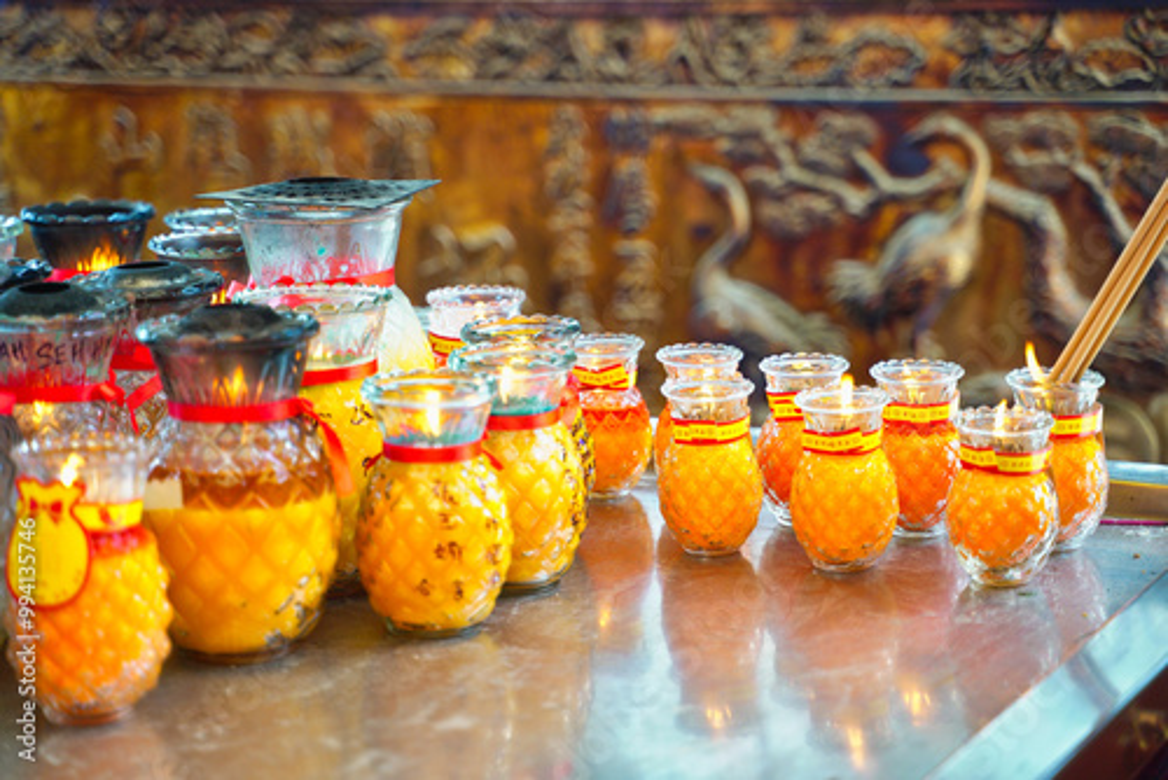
Does the clear glass cup at [241, 482] stretch wider than 0.21 metres? (yes/no)
Answer: no
Give the depth of the orange candle in glass jar at [1071, 447] relative to the camera. Report lengths in m.
Answer: Depth: 1.35 metres.
real length of the orange candle in glass jar at [1071, 447]? Report lengths in m.
Answer: 0.11 metres or so.
From end to end, how long is the clear glass cup at [241, 482]? Report lengths in m.
Answer: Somewhere around 0.18 metres.
